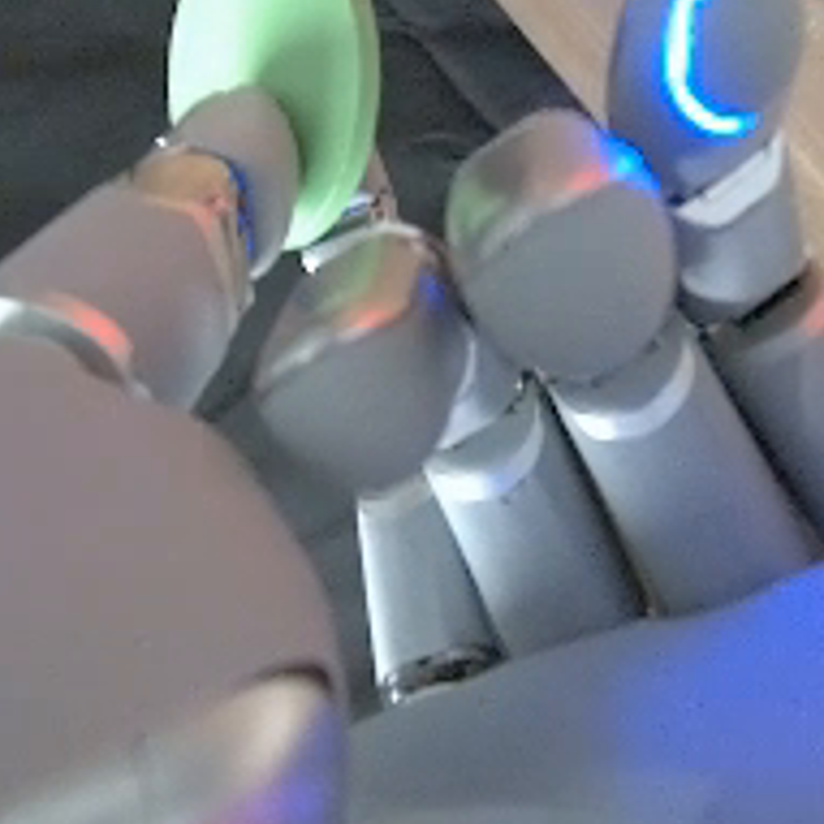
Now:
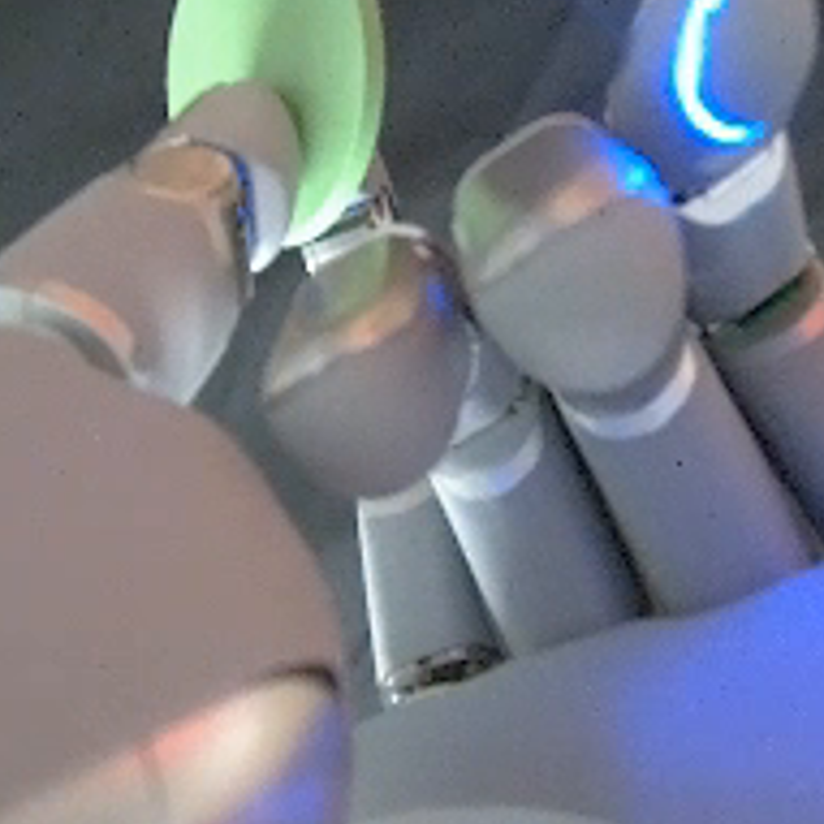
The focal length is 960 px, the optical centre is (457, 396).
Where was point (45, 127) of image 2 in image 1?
out of view
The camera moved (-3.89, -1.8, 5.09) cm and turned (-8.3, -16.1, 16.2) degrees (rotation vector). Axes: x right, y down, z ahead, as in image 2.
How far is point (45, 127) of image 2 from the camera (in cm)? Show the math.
Match in image 1: out of view, so can't triangulate
Depth: about 70.6 cm
